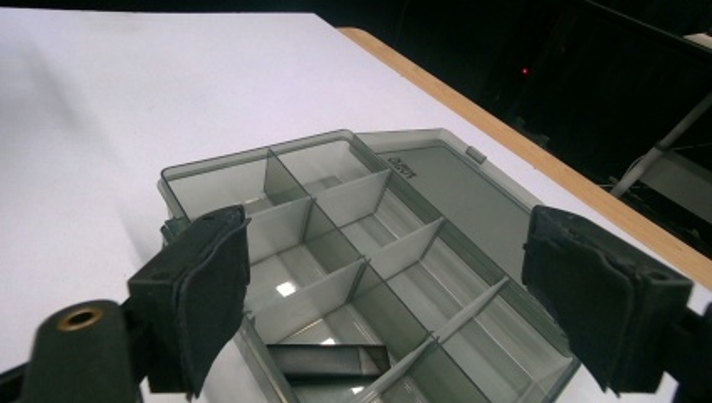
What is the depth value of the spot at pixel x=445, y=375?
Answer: 15.8 centimetres
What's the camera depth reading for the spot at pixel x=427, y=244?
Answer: 22.8 centimetres
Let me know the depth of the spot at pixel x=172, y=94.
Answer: 31.6 centimetres
